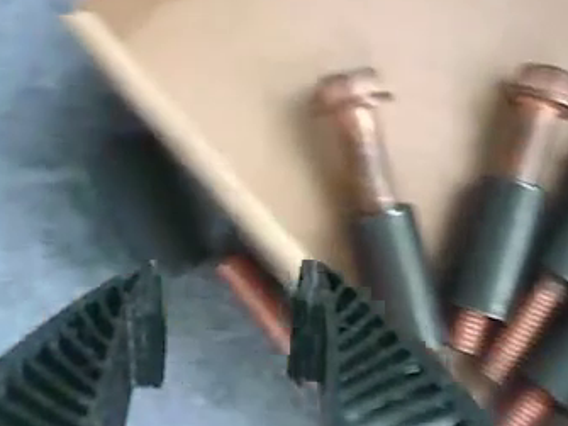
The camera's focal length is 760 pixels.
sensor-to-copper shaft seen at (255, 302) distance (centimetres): 19.3
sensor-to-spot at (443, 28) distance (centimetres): 20.5
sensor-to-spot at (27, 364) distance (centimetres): 9.4
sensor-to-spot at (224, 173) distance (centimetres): 14.7
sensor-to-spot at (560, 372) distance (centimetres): 19.8
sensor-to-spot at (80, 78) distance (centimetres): 19.0
